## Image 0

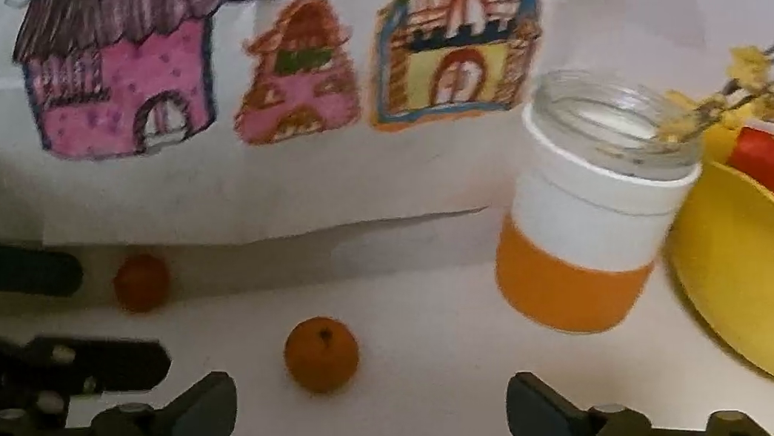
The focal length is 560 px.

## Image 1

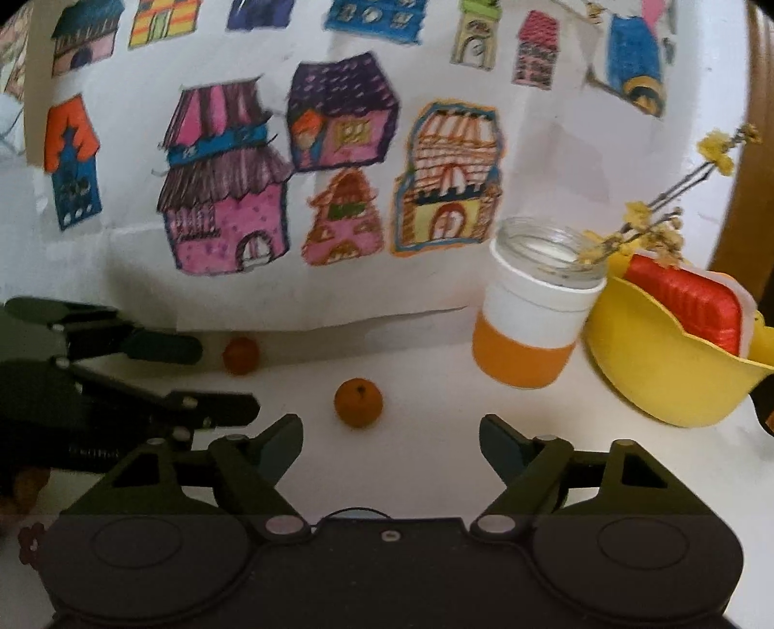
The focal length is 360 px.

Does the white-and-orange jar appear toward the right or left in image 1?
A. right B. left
A
